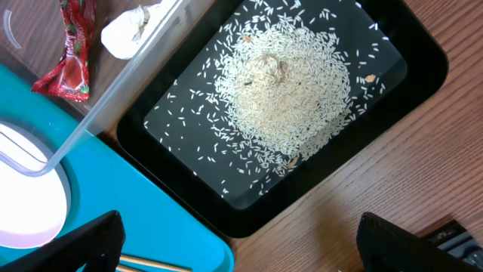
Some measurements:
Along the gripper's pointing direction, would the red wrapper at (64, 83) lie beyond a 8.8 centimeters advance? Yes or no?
yes
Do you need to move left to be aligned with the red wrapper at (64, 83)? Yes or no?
yes
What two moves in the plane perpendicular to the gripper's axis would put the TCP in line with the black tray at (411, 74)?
Go 16.9 centimeters right and 2.6 centimeters up.
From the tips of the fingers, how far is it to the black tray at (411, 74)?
Around 24.3 centimeters to the black tray at (411, 74).
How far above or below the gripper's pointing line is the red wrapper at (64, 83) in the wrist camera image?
1.2 centimeters up in the tool frame.
